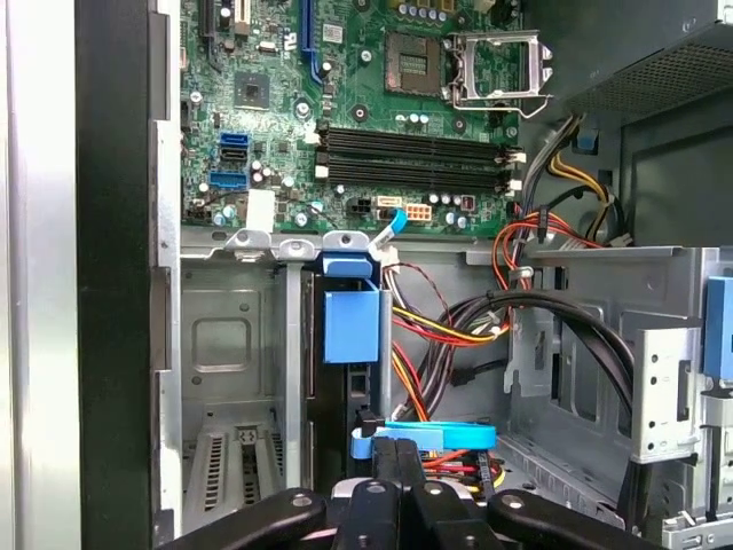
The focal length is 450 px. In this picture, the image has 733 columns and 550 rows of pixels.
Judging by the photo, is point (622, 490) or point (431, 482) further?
point (622, 490)

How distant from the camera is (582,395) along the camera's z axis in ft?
1.12

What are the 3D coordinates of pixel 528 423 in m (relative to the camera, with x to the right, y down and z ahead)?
(0.122, 0.107, 0.339)

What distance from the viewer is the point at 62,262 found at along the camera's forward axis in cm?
28.1

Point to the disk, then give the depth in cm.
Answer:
[349, 327], 16.7 cm

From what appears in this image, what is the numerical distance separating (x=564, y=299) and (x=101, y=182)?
9.79 inches

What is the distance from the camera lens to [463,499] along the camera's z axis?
0.11 m

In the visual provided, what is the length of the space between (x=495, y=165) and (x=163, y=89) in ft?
0.83

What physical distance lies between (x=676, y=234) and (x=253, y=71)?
325 mm

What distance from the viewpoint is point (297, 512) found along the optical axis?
0.10 m

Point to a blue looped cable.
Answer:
(430,435)

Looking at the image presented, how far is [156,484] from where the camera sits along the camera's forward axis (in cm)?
13.8

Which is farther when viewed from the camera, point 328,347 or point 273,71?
point 273,71

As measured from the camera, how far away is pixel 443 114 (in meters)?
0.33

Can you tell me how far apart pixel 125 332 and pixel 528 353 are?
0.25 metres

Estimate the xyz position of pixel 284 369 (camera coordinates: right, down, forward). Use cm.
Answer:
(-3.0, 3.2, 16.7)

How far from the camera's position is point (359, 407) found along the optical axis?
0.571 feet

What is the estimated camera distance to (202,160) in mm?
284
